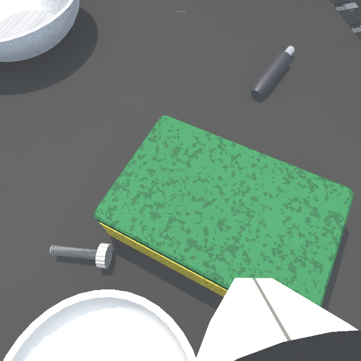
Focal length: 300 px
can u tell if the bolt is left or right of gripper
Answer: Left.
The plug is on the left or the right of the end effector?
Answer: Right.
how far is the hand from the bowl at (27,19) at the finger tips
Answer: 0.265 m.
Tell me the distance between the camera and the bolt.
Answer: 0.143 m.
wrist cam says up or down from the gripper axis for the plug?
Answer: Up.
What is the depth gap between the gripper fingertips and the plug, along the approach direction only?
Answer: 0.114 m.
